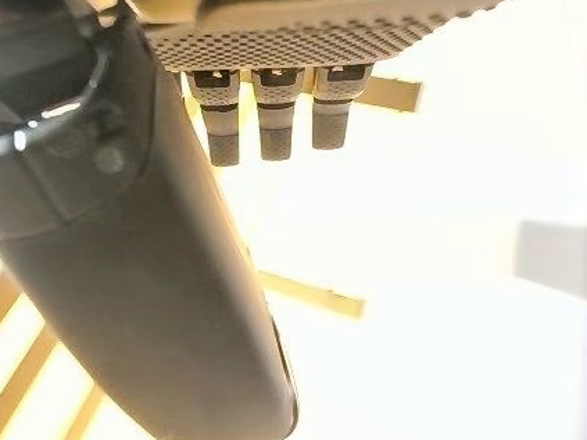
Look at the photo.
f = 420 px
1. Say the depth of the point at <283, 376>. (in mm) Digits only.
88
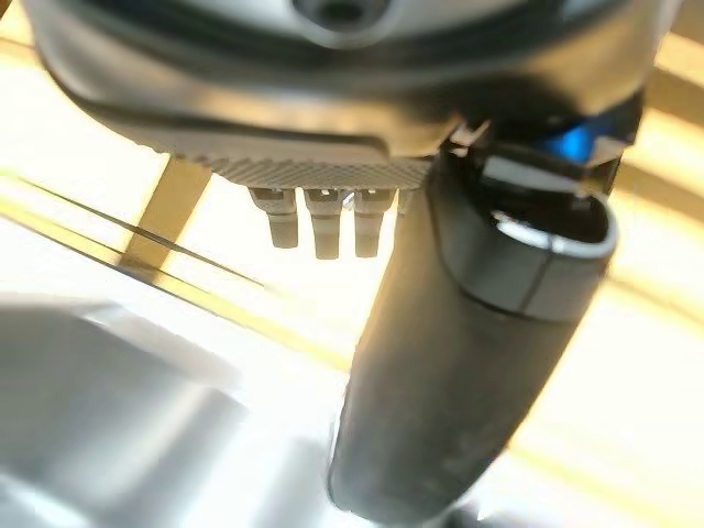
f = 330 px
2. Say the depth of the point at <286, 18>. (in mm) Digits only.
42
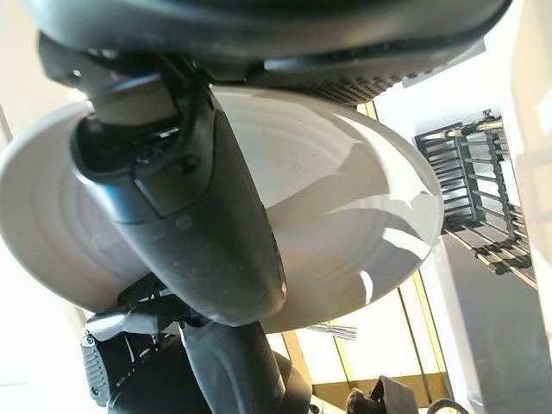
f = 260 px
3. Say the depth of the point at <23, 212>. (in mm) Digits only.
119
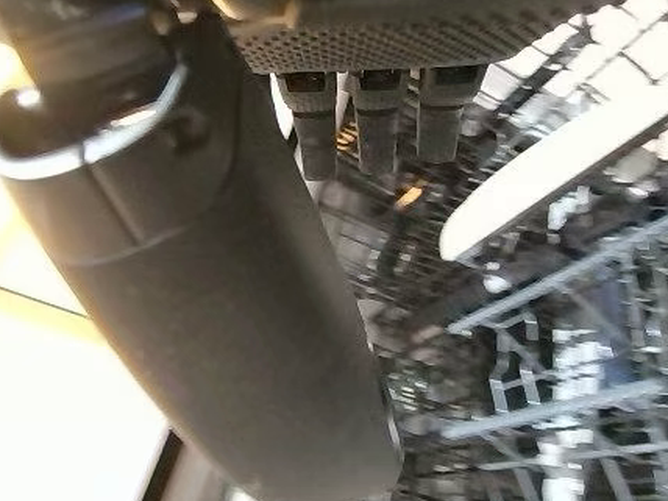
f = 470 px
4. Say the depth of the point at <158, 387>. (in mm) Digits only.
77
